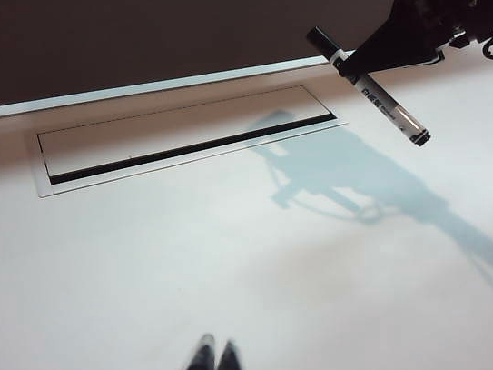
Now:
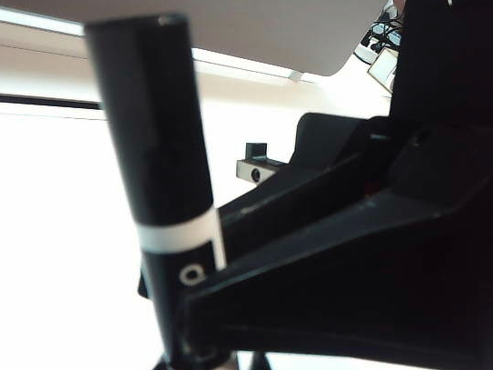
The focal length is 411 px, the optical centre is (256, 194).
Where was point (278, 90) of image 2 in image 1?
hidden
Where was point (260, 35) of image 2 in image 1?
hidden
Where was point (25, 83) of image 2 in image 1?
[231, 125]
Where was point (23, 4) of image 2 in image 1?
[213, 68]
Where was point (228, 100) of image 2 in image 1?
hidden
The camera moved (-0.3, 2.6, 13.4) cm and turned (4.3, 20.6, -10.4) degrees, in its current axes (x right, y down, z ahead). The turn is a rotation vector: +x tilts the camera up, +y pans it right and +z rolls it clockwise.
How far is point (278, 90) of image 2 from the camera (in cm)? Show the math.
Match in image 1: hidden, so can't triangulate
Depth ≈ 67.0 cm
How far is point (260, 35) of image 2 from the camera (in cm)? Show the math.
Match in image 1: hidden, so can't triangulate
Depth ≈ 60.9 cm
